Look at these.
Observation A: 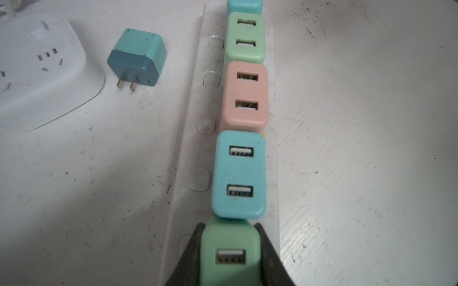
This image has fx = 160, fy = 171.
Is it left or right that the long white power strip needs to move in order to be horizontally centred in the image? right
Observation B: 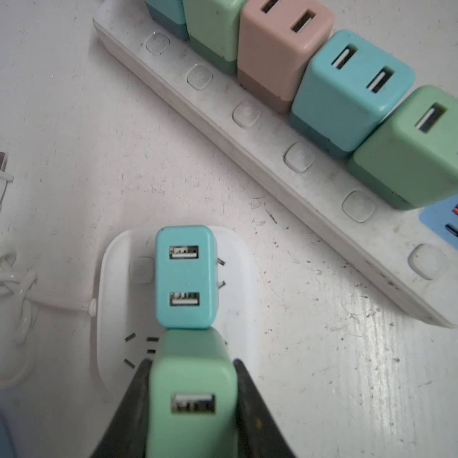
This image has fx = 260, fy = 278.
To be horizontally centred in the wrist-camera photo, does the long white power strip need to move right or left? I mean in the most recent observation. left
